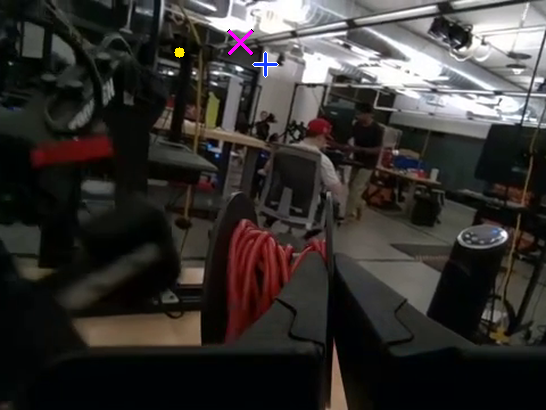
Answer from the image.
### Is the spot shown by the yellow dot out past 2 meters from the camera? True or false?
false

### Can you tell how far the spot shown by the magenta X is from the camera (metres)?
5.43

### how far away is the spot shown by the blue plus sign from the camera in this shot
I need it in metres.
5.49

